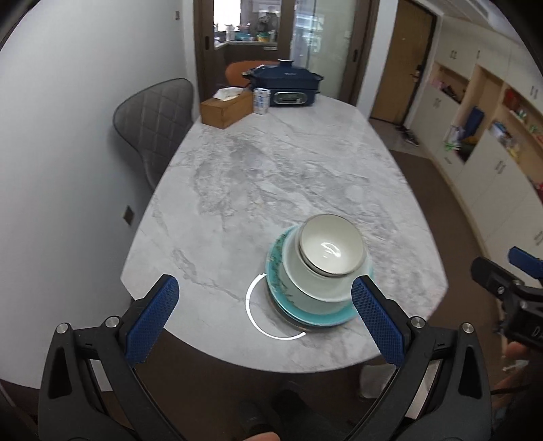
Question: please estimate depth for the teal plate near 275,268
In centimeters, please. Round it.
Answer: 36

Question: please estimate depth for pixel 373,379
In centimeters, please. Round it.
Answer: 64

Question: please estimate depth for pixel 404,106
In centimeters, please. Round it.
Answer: 278

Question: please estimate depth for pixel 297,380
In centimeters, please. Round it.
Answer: 84

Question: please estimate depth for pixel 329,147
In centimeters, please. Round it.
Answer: 65

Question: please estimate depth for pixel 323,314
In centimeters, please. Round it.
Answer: 30

